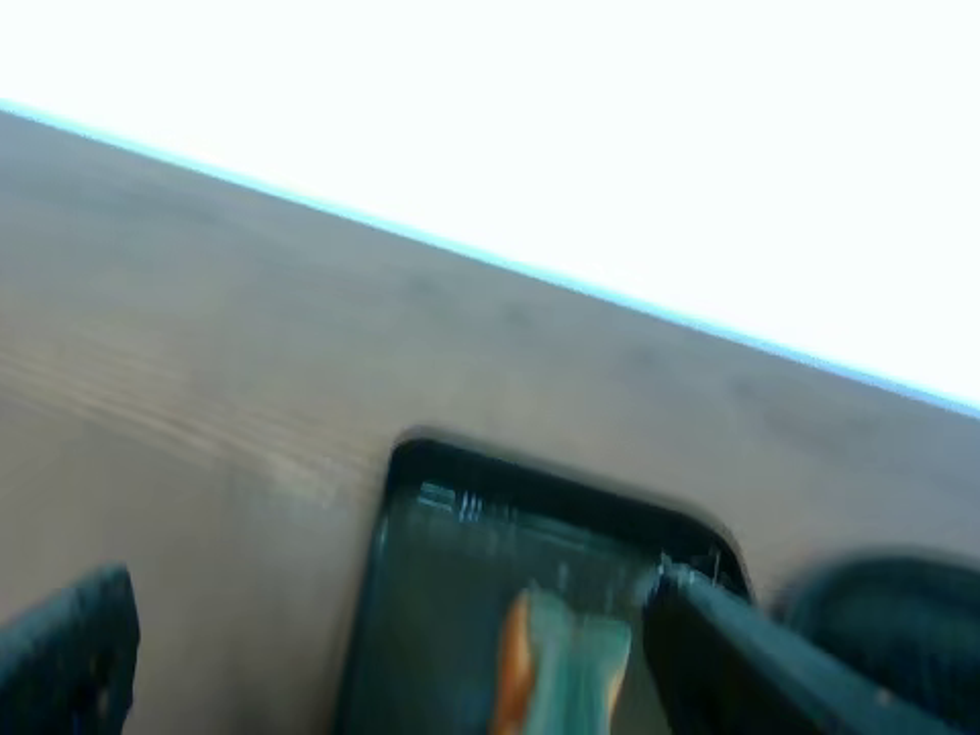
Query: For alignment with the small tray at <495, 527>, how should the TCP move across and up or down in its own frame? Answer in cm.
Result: 5.5 cm to the right, 16.4 cm down
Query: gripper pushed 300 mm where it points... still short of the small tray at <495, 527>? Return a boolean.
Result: False
